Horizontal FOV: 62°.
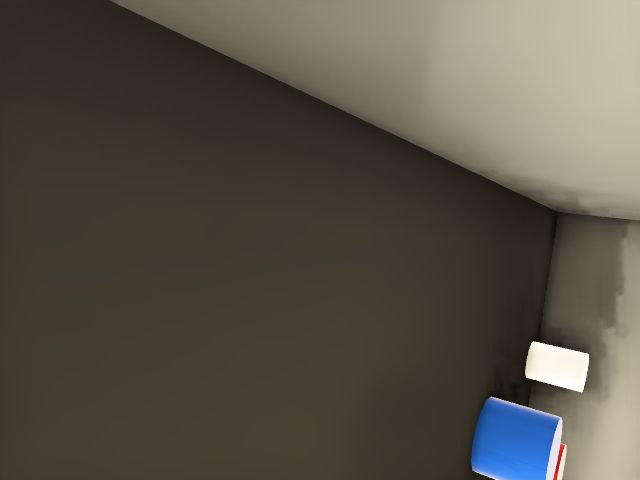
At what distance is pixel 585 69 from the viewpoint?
4.83 inches

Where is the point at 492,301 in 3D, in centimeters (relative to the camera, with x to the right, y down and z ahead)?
(14.4, 5.1, 44.5)

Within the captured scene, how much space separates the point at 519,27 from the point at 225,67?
82 mm

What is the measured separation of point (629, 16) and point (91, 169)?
11.2 cm

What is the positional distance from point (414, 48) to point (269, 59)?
4.5cm

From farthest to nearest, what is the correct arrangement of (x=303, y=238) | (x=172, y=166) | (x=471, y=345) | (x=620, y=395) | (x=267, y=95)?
(x=620, y=395) > (x=471, y=345) > (x=303, y=238) > (x=267, y=95) > (x=172, y=166)

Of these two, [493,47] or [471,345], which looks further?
[471,345]

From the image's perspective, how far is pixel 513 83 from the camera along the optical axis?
0.463 ft

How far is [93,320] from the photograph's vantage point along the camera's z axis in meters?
0.127

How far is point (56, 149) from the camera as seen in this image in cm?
11.4

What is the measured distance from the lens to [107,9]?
0.119 metres

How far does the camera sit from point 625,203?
43.2cm

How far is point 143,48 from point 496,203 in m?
0.337

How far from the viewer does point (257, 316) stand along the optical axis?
7.09 inches

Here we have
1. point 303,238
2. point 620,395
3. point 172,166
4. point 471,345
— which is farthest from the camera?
point 620,395

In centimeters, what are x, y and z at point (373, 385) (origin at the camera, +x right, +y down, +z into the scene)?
(2.7, 7.3, 26.7)

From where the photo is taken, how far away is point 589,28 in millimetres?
100

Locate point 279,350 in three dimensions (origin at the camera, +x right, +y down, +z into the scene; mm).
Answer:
(-15, 40, 194)

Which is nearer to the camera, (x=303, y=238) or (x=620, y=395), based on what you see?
(x=303, y=238)

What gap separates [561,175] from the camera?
0.313 m

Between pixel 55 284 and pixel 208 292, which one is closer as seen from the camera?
pixel 55 284

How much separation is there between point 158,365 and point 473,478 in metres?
0.417

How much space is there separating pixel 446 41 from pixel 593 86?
0.149ft
